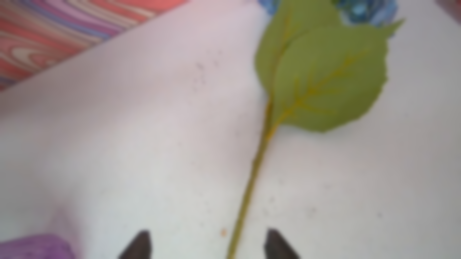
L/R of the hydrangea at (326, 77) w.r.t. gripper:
right
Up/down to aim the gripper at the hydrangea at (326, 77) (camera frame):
up
